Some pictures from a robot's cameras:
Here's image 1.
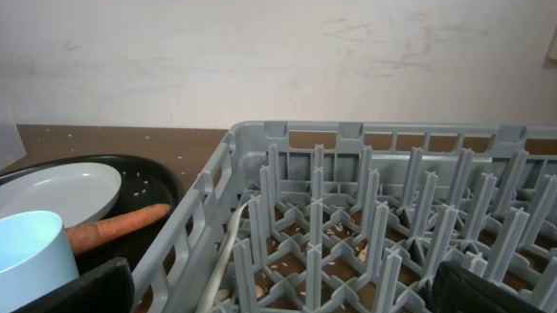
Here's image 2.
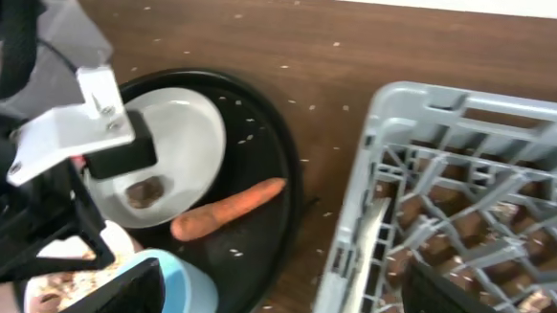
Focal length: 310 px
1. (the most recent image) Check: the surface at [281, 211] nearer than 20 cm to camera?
No
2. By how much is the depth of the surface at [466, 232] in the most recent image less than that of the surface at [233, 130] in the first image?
9.9 cm
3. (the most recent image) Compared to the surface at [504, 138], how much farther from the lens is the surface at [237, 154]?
10.6 cm
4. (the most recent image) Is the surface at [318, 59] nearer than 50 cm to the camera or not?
Yes
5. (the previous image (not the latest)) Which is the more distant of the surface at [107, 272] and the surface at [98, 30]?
The surface at [98, 30]
